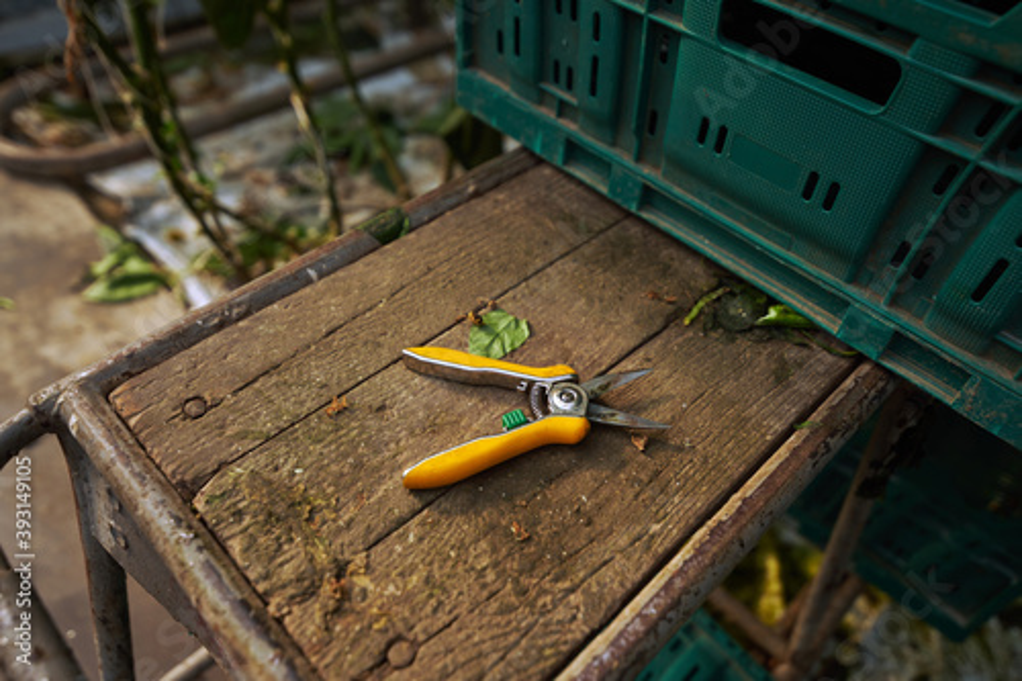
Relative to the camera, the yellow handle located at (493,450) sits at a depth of 52 cm.
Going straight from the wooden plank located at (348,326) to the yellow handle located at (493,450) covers 15 cm.
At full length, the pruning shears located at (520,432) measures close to 16 cm.
